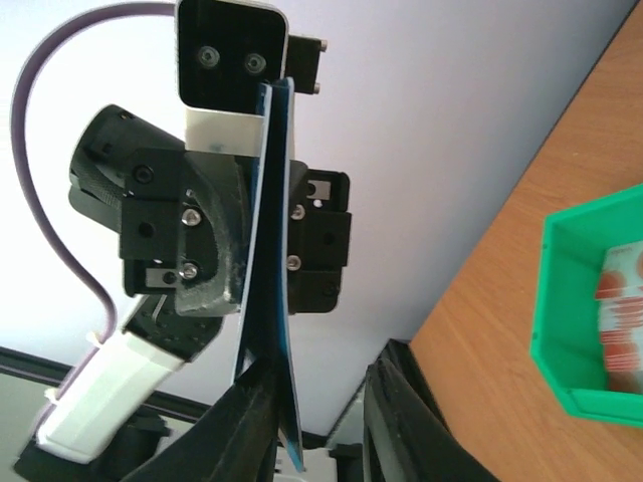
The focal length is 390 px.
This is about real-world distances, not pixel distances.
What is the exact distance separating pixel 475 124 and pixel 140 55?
49.6 centimetres

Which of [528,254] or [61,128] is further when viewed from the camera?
[61,128]

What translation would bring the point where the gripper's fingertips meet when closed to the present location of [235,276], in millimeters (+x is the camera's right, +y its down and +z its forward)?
(-23, -23, 4)

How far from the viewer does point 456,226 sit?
670 mm

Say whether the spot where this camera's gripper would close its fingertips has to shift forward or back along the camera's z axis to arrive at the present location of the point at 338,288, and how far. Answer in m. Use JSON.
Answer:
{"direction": "forward", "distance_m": 0.090}

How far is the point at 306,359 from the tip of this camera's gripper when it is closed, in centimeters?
69.6

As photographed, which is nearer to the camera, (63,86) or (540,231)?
(540,231)

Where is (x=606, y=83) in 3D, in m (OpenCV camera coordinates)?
(0.357, -0.194, 0.486)

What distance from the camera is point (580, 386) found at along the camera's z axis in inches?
13.23

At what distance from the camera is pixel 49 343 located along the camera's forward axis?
702 mm

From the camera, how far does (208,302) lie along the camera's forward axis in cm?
12.9

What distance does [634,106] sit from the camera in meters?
0.436

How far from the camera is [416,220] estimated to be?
2.168ft

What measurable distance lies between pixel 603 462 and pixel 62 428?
0.458 metres

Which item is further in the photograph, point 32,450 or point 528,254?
point 528,254

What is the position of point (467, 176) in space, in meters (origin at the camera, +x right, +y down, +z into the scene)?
(0.238, -0.102, 0.637)

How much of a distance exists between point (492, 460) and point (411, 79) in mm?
503

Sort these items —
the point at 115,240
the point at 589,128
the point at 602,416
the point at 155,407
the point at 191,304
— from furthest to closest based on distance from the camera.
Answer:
the point at 155,407 > the point at 115,240 > the point at 589,128 > the point at 602,416 > the point at 191,304

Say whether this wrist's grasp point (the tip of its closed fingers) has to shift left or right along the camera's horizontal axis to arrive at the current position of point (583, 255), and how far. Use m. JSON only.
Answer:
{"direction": "right", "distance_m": 0.253}

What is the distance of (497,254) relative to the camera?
0.548 m

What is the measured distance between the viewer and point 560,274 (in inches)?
14.31

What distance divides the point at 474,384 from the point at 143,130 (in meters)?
0.468

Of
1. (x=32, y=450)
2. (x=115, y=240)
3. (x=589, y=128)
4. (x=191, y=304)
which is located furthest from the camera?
(x=115, y=240)

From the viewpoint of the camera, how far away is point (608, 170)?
0.434m

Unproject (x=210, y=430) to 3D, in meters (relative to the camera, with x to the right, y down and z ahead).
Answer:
(-0.016, 0.028, 0.057)

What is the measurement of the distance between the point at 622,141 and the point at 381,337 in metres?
0.489

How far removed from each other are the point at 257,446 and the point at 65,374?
32.01 inches
